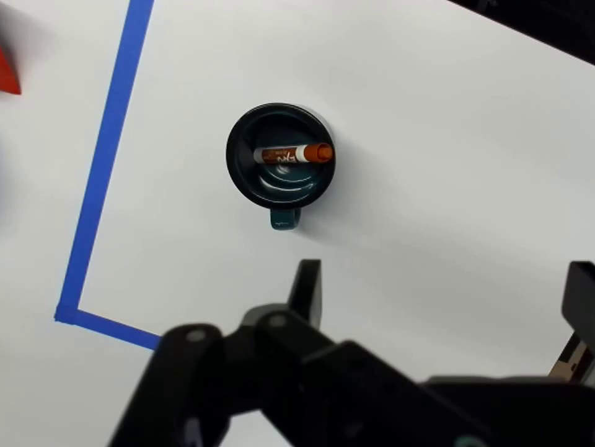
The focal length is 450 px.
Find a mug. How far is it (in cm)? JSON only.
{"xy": [281, 187], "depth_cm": 49.9}
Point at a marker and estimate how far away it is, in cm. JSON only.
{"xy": [315, 153], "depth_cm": 41.6}
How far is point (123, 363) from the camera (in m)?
0.606
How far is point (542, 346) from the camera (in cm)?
59.2
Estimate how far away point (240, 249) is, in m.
0.558
